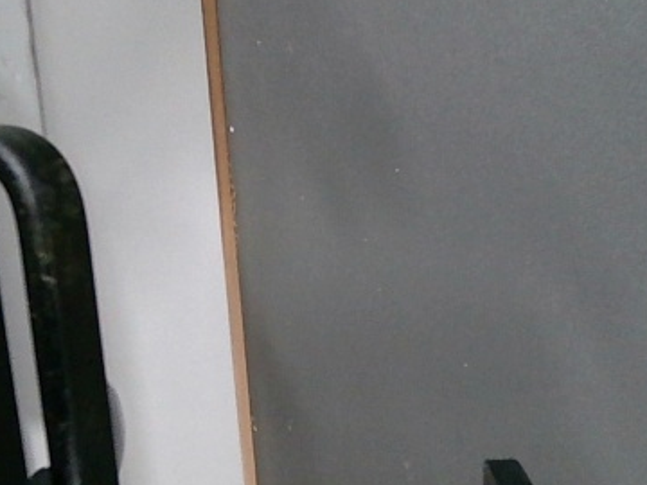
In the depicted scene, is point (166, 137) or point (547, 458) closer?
point (166, 137)

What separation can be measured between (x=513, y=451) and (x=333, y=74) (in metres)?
0.166

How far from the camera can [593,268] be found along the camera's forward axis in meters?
0.258

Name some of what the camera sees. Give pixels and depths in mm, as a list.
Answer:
- black bar handle (60, 399): 131 mm

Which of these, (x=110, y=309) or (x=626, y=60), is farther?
(x=626, y=60)

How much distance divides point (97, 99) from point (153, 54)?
4.0cm

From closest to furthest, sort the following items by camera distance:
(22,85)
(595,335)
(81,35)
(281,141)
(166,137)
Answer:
(22,85)
(81,35)
(166,137)
(595,335)
(281,141)

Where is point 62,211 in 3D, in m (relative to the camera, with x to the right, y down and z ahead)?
(-0.049, -0.006, 0.131)

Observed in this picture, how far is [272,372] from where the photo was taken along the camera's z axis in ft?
0.992

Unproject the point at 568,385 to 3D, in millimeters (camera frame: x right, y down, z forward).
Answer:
(95, 55, 267)

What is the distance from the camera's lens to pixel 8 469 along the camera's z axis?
154 millimetres

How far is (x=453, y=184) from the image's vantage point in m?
0.267

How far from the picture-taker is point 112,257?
0.205m

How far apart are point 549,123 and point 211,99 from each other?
0.424ft

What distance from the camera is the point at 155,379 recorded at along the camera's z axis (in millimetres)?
228

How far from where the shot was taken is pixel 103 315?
0.657 feet

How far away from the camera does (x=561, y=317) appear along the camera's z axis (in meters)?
0.264

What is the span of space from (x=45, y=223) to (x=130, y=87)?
0.324 ft
